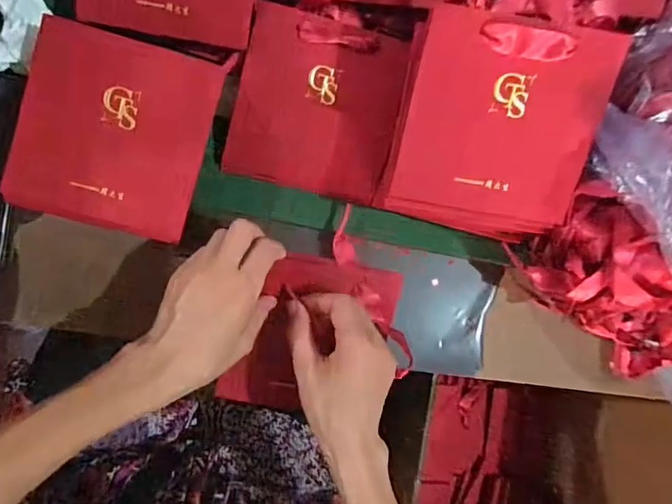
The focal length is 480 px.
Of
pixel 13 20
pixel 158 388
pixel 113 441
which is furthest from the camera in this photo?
pixel 113 441

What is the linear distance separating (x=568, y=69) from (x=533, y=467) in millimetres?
734

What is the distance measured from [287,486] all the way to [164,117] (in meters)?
0.381

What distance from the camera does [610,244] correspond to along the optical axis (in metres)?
0.403

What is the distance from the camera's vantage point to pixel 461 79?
36.8 centimetres

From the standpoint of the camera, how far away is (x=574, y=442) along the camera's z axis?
830mm

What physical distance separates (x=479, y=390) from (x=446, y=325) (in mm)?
387

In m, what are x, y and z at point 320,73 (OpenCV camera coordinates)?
(-0.015, -0.153, 0.410)

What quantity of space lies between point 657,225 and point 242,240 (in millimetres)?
284

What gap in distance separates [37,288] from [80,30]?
0.711 ft

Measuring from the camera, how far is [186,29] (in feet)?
1.257

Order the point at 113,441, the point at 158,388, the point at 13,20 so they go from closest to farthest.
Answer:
1. the point at 158,388
2. the point at 13,20
3. the point at 113,441

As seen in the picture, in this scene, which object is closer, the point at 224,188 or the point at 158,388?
the point at 158,388

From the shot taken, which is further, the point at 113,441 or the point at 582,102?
the point at 113,441

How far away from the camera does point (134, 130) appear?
1.170ft

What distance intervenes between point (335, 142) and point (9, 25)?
285mm

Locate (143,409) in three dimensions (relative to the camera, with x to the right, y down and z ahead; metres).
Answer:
(-0.130, 0.106, 0.316)

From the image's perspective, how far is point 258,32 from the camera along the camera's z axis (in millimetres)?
394

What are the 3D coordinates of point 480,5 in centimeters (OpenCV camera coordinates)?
(9.8, -17.1, 34.3)

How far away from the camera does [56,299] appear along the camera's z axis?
0.398 meters

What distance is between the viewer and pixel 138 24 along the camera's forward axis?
373 mm

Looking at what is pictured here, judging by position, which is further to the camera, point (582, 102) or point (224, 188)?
point (224, 188)

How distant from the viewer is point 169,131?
366mm
